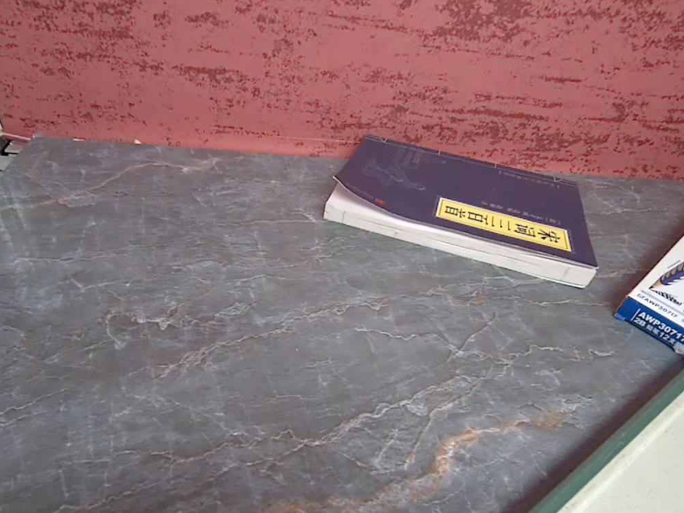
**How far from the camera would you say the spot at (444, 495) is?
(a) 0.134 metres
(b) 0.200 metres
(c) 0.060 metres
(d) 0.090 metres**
b

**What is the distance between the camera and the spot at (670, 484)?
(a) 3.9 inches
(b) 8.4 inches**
b

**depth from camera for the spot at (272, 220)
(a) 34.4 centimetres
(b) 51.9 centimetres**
a

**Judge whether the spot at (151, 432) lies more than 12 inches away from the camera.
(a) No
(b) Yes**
a

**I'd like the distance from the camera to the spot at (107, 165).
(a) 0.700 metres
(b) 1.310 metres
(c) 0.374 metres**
c

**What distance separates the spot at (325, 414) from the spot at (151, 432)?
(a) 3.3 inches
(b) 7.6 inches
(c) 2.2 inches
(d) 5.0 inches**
a

